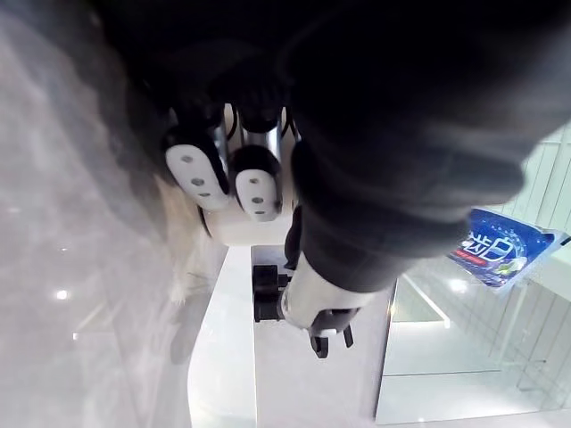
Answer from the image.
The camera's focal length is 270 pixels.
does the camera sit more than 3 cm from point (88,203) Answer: yes
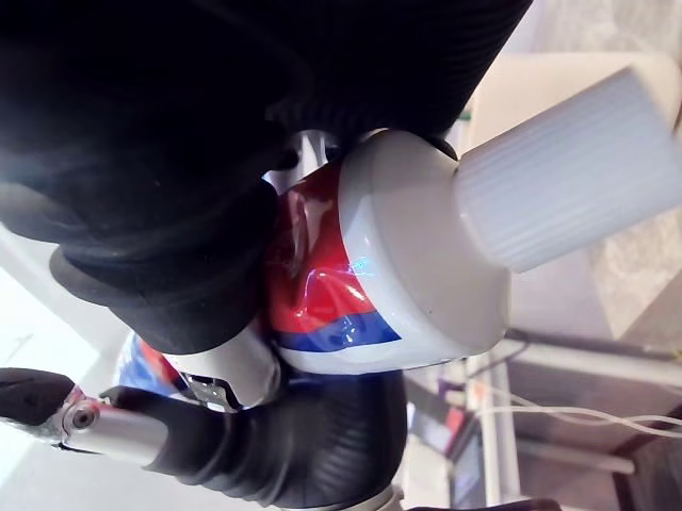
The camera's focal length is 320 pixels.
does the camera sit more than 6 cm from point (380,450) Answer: yes
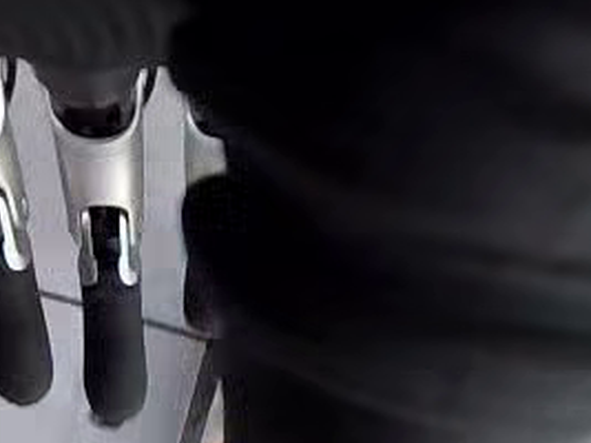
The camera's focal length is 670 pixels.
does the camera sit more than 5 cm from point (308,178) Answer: yes
